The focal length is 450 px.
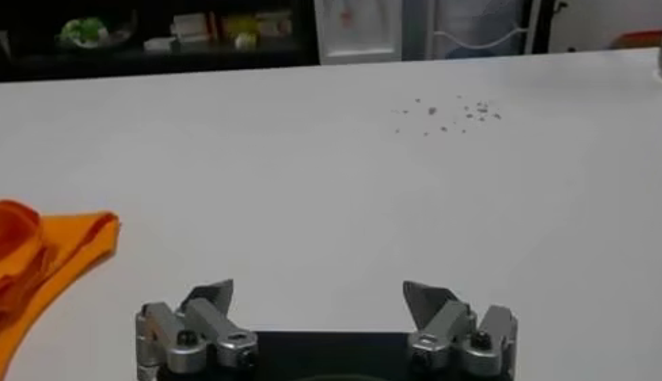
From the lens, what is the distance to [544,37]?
1.713 m

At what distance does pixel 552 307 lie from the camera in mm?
296

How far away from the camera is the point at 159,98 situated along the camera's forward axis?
2.035 ft

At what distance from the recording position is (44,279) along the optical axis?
13.46 inches

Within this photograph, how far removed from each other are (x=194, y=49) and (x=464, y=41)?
109.5cm

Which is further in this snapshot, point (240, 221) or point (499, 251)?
point (240, 221)

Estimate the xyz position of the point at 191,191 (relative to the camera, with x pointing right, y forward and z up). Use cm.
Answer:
(-13.7, 43.2, -0.1)

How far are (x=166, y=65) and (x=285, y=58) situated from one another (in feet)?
1.750

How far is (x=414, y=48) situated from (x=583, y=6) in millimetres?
623

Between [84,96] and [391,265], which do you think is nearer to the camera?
[391,265]

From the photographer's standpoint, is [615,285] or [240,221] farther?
[240,221]

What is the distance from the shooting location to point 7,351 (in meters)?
0.291

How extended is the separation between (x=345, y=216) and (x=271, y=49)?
1458mm

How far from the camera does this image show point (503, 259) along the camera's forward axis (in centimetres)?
33.2

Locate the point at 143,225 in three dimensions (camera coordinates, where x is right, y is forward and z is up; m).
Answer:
(-0.170, 0.395, -0.032)

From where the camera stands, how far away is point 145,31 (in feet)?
6.525

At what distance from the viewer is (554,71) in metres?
0.570

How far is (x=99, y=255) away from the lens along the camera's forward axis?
1.191ft

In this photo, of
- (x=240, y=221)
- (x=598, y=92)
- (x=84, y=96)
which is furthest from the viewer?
(x=84, y=96)

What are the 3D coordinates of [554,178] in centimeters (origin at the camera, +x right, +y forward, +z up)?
(19.2, 40.2, 1.1)

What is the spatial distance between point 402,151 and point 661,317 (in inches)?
9.62

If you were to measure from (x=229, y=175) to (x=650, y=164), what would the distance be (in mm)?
379

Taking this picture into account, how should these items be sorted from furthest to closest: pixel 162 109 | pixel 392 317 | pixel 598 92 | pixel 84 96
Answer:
pixel 84 96 → pixel 162 109 → pixel 598 92 → pixel 392 317
